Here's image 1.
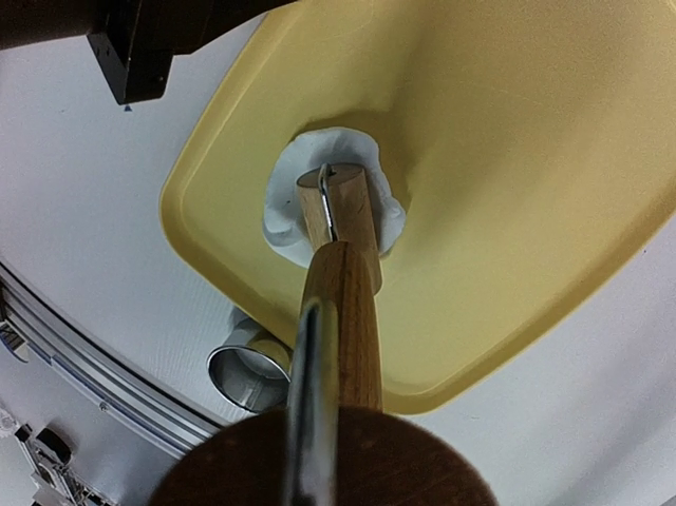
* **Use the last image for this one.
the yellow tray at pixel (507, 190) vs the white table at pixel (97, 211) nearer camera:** the yellow tray
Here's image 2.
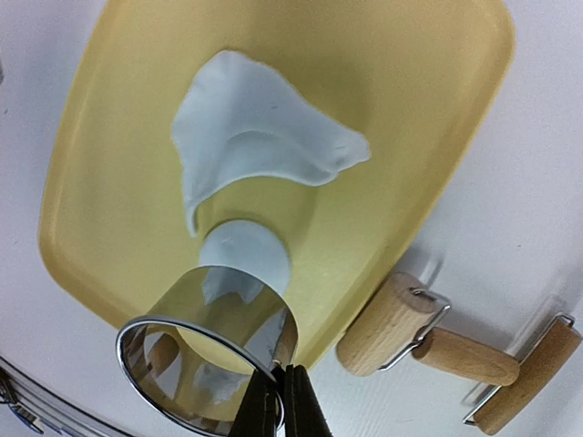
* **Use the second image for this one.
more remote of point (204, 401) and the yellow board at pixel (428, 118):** the yellow board at pixel (428, 118)
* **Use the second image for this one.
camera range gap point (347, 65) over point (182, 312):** 0.06 m
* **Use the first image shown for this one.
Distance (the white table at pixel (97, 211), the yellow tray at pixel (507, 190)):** 0.27 m
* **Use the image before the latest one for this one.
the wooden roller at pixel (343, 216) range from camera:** 0.15 m
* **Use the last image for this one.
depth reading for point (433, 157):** 0.15 m
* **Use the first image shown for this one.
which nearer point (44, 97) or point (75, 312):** point (44, 97)
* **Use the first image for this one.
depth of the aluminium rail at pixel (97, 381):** 0.32 m
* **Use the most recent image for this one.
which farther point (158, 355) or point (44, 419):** point (44, 419)
